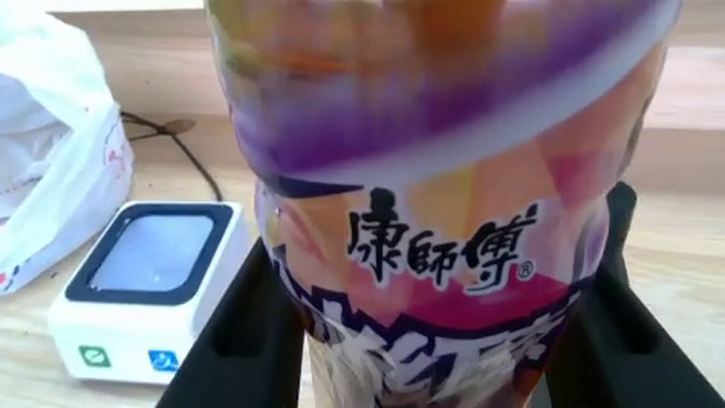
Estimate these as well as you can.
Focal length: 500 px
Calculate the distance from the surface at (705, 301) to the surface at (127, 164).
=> 51.3 cm.
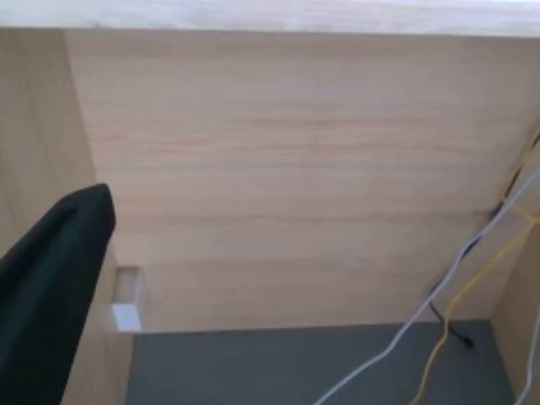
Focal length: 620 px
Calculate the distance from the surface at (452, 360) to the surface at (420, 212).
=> 36.9 cm.
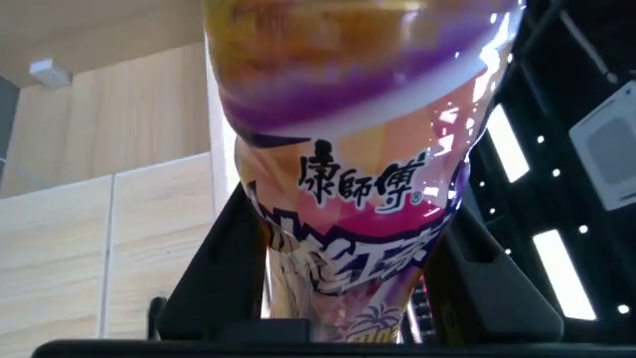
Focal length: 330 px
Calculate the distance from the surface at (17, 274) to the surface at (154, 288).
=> 18.2 cm.
